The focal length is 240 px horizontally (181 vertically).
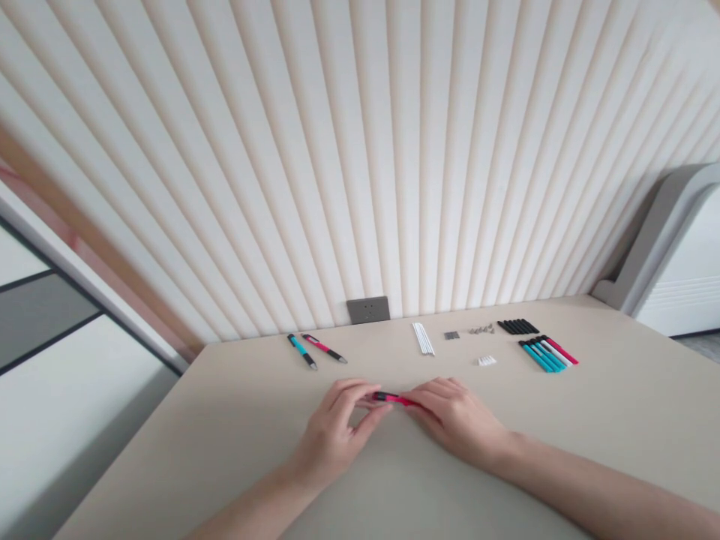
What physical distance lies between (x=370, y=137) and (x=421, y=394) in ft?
3.276

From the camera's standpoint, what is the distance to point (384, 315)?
21.65 inches

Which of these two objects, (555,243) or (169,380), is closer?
(555,243)

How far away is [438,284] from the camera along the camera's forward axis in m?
0.504

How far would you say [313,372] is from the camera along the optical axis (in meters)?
0.440

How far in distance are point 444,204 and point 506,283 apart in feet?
1.008

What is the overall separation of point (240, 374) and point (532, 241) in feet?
2.108

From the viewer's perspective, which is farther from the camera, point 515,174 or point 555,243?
point 555,243

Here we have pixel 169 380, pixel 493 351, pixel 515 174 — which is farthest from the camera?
pixel 169 380

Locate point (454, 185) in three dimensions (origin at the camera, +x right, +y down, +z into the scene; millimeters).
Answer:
(157, -188, 371)

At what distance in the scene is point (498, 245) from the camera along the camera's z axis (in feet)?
1.465

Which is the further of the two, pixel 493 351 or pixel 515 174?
pixel 493 351

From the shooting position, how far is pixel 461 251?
0.452 metres

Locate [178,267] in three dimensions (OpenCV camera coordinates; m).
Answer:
(-0.988, -0.018, 1.563)

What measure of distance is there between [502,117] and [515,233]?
0.841 feet

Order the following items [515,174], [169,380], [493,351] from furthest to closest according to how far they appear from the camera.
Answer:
[169,380], [493,351], [515,174]

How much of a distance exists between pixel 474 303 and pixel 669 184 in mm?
490

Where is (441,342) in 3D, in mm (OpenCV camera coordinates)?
(163, 194, 460)

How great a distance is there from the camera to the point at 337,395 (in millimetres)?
284

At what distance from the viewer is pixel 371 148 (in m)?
0.847

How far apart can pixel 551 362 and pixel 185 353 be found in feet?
2.482

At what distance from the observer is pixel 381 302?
52.4 centimetres

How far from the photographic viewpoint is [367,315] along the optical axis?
543 mm
